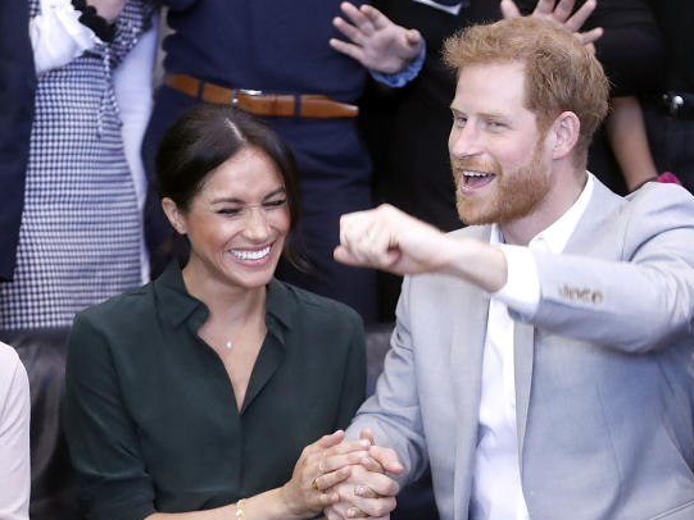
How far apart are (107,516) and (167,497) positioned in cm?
17

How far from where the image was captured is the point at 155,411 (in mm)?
6381

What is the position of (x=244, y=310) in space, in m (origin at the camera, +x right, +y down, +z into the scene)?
(-0.22, 0.11, 6.66)

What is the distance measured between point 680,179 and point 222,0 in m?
1.28

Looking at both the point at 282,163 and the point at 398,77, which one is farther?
the point at 398,77

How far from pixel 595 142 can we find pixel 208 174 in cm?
179

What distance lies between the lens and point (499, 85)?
240 inches

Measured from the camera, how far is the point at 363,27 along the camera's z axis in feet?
25.1

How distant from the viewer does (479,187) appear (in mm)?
6100

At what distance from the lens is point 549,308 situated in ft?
17.7

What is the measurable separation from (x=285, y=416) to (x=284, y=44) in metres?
1.44

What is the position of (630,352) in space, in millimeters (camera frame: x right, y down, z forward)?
(537, 176, 5899)

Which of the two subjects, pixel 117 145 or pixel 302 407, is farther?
pixel 117 145

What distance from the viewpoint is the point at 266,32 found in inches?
300

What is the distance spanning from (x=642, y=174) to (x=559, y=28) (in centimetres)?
175

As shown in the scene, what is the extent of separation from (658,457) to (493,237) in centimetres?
64

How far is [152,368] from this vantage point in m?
6.44

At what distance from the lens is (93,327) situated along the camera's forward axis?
6.46 meters

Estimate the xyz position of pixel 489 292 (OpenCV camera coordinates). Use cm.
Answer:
(25, 6, 543)

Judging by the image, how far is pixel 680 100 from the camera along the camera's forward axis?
7931 mm

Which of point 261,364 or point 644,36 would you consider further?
point 644,36
